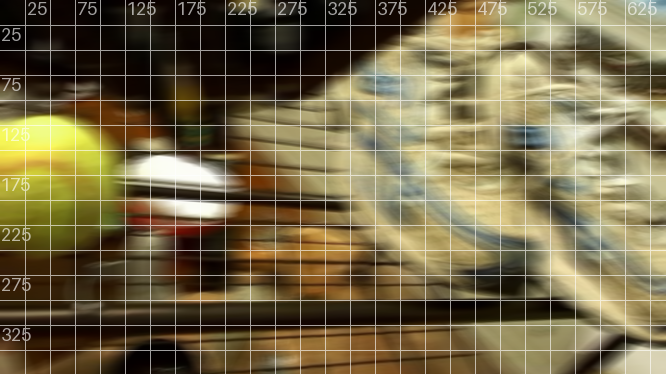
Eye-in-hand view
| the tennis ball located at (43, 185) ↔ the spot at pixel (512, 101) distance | 33.7 centimeters |
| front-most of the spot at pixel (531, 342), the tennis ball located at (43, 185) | the tennis ball located at (43, 185) |
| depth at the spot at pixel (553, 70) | 44.8 centimeters |
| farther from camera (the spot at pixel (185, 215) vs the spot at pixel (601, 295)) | the spot at pixel (185, 215) |
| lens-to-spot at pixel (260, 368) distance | 55.1 centimeters |
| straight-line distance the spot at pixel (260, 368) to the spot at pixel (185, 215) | 20.0 centimeters |
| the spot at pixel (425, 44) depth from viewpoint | 34.1 centimeters |
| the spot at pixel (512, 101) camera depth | 39.7 centimeters |
